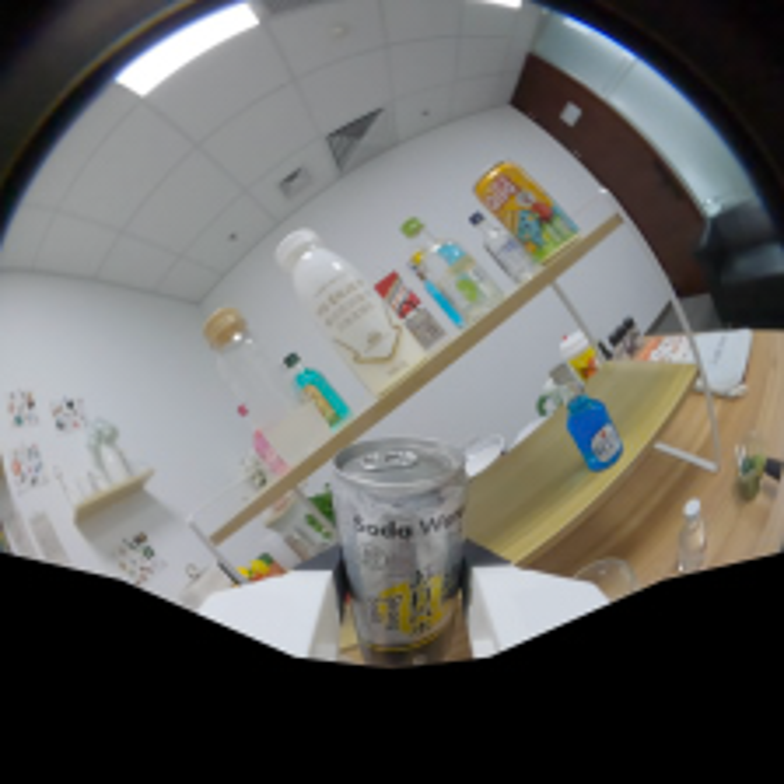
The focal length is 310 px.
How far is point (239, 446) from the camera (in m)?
1.544
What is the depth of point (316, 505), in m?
1.404
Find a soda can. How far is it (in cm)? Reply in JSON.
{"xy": [404, 603], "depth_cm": 9.3}
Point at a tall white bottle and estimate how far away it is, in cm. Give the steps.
Position in the image: (348, 313)
Opposite edges: (324, 324), (368, 289)
Size in pixels = sqrt((368 - 324)^2 + (324 - 289)^2) = 56 px
Actual size ≈ 4.0 cm
Distance = focal length * actual size / size in pixels = 310 * 4.0 / 56 = 22.1 cm
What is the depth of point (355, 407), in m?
2.067
